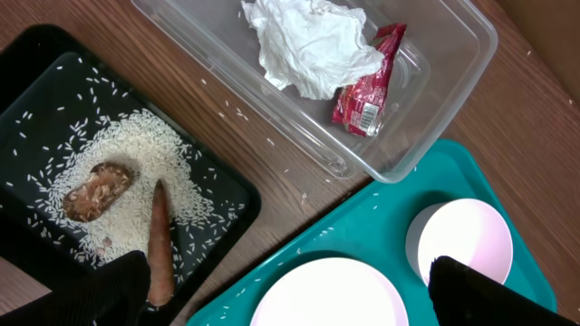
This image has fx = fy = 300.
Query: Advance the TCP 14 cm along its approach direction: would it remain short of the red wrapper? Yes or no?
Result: Yes.
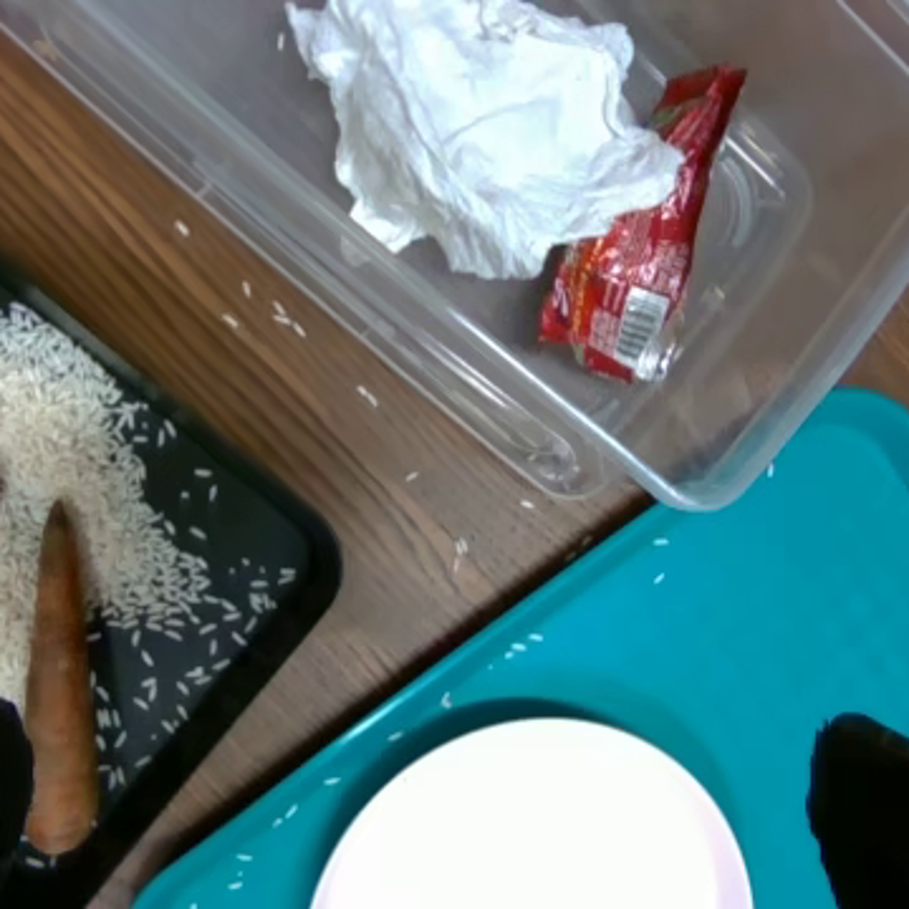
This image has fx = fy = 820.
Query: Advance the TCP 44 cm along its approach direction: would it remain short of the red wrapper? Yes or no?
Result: No.
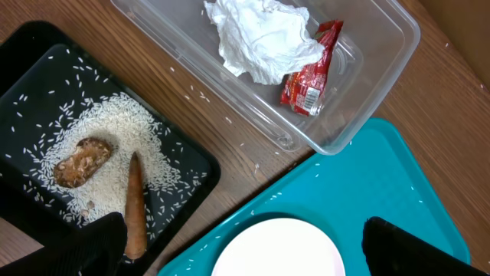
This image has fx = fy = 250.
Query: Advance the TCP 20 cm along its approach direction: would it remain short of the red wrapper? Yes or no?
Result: Yes.
